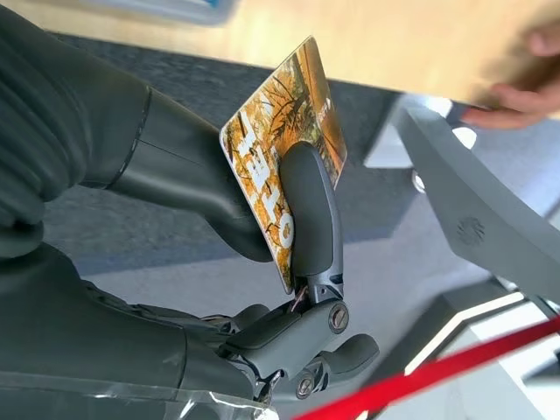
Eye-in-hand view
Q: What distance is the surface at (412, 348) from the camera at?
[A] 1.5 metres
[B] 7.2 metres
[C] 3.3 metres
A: [C]
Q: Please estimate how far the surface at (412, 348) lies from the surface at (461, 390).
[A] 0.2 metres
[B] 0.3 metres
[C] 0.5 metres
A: [C]
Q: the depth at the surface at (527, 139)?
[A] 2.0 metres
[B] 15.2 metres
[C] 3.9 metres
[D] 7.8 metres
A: [A]
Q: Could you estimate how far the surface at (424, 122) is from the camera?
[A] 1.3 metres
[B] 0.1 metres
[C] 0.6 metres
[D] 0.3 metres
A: [A]
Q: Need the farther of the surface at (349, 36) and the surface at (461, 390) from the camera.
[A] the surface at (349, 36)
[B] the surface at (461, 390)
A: [B]
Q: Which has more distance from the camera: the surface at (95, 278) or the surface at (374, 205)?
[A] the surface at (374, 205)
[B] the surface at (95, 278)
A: [A]
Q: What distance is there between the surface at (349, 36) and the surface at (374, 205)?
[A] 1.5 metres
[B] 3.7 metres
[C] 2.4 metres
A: [A]
